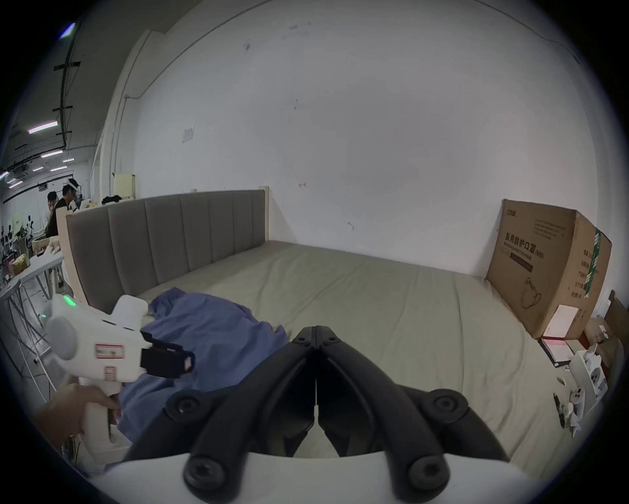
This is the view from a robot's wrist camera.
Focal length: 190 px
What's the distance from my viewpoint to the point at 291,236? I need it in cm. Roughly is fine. 126 cm
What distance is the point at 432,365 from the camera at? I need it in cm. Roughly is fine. 33 cm
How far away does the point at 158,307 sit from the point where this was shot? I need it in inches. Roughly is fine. 18 in
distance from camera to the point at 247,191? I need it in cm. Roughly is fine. 101 cm
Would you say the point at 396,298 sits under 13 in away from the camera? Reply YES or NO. NO
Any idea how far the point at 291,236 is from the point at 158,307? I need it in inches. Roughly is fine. 37 in
